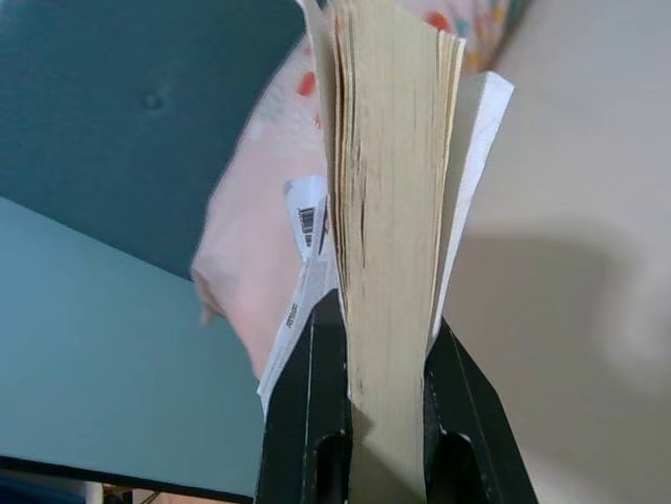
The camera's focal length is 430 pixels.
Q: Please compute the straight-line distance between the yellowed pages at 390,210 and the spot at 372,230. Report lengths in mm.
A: 5 mm
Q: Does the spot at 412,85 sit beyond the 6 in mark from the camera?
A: no
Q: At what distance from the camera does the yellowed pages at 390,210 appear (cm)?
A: 7.4 cm
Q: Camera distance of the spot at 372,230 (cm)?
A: 7.3 cm
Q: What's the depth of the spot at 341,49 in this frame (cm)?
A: 7.2 cm
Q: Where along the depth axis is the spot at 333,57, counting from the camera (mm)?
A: 75 mm
